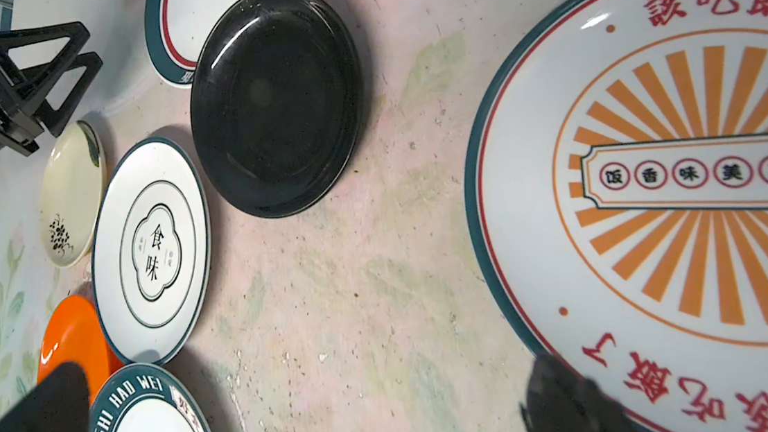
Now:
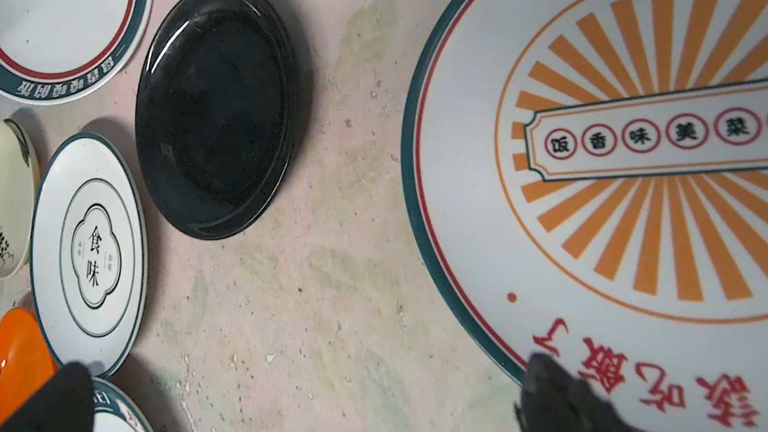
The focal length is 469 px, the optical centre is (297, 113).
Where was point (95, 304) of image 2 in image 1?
[152, 296]
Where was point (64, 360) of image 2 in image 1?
[118, 347]
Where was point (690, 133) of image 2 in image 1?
[735, 174]
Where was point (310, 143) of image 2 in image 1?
[374, 160]
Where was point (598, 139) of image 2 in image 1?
[650, 174]
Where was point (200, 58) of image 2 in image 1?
[273, 77]
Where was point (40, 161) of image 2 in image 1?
[108, 162]
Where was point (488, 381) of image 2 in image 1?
hidden
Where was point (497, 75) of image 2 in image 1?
[557, 112]
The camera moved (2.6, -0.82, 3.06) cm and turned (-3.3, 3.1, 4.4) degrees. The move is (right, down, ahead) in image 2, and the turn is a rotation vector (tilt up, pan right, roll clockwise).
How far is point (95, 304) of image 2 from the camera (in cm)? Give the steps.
In image 1: (152, 296)
Lens distortion: small, but non-square pixels can throw off triangulation
Estimated depth ≈ 38.5 cm
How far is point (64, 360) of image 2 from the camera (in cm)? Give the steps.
In image 1: (118, 347)
Lens distortion: small, but non-square pixels can throw off triangulation
Estimated depth ≈ 39.0 cm
